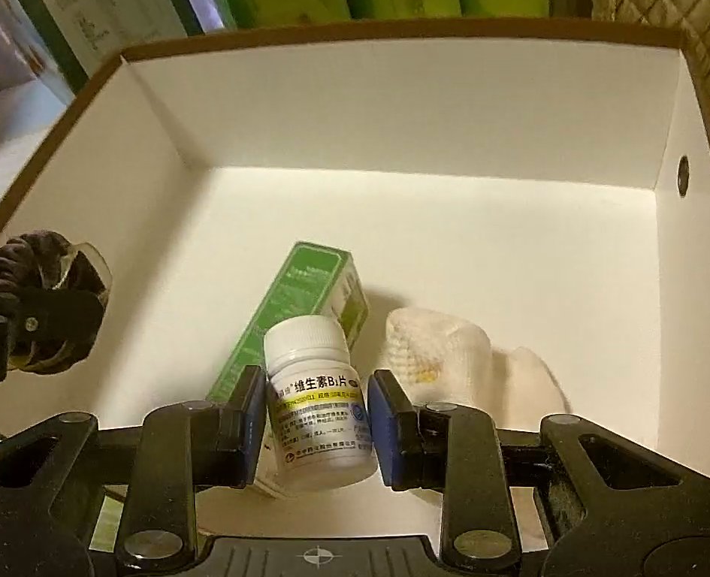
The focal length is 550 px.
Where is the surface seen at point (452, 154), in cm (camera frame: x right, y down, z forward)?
(6.1, -8.1, 33.5)

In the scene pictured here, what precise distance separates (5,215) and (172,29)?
0.24m

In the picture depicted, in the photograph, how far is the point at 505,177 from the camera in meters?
0.34

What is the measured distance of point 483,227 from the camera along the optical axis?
1.074ft

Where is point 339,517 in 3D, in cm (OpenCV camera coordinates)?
(-0.6, 11.0, 25.5)

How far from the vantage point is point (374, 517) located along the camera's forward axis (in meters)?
0.25

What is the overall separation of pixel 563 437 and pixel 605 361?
0.671 feet

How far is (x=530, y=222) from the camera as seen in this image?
12.67 inches

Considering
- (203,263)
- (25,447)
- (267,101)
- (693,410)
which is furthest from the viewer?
(203,263)

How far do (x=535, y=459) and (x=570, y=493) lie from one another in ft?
0.06

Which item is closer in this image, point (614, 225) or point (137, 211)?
point (614, 225)

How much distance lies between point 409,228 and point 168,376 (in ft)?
0.56

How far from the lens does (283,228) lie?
0.36 metres

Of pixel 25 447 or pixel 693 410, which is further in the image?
pixel 693 410

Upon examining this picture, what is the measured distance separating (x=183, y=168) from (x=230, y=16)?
0.12 m

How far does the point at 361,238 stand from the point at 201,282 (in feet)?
0.35

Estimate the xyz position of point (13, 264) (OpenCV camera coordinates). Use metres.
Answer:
(-0.128, -0.007, 0.184)

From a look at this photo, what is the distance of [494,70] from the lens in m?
0.27

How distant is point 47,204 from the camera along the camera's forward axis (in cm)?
29.0

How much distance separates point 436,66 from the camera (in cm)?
27.9

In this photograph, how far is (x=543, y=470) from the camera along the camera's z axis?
0.287 feet

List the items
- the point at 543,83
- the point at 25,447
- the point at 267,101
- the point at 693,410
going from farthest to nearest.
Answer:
the point at 267,101 → the point at 543,83 → the point at 693,410 → the point at 25,447

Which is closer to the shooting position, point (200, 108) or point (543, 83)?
point (543, 83)
